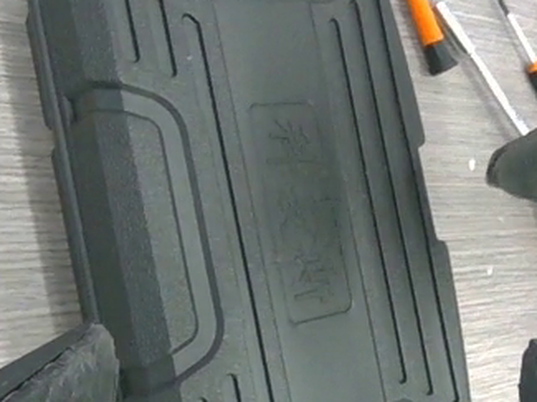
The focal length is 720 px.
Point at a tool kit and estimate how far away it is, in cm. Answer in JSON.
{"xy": [232, 111], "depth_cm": 24.6}
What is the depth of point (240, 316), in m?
0.239
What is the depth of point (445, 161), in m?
0.400
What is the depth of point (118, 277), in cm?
22.7
